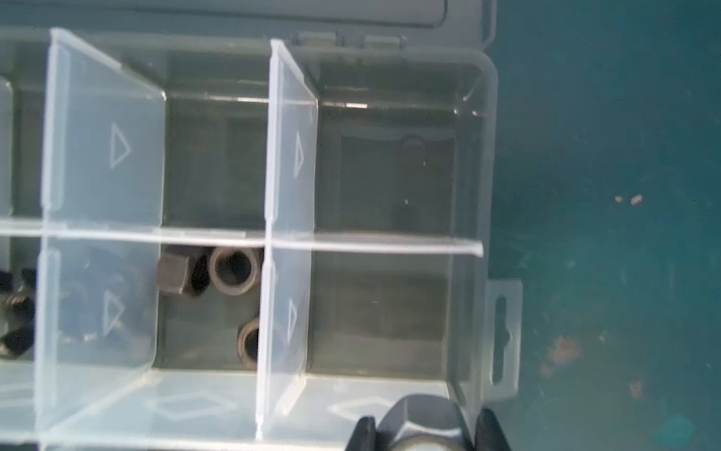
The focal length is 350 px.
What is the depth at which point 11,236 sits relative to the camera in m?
0.19

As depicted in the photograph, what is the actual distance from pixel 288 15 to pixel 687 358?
0.25m

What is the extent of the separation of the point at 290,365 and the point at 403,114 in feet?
0.39

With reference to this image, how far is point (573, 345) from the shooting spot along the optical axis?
0.16 meters

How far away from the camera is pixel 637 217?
6.27 inches

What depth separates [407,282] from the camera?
16.9cm

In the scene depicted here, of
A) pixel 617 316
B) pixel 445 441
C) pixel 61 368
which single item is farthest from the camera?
pixel 617 316

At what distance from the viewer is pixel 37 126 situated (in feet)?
0.63

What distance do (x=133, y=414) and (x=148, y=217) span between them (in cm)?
7.9

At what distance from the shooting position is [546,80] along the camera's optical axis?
0.17 metres

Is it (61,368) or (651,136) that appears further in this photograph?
(651,136)

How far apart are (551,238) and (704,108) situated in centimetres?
9.7

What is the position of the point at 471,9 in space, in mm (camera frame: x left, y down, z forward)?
(-54, -97, 170)

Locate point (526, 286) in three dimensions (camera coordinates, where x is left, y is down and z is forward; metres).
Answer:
(-0.083, 0.028, 0.165)

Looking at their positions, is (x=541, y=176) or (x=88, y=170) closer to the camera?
(x=88, y=170)

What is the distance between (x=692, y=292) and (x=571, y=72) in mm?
120

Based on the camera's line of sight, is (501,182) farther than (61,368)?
Yes

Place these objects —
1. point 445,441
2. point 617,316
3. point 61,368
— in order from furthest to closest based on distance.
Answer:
point 617,316 > point 61,368 > point 445,441

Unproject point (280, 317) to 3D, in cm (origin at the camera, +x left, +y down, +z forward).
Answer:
(2.8, 3.2, 13.1)

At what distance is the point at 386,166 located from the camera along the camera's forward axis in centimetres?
17.3

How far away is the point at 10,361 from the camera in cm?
17.9

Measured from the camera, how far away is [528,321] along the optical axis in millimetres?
164
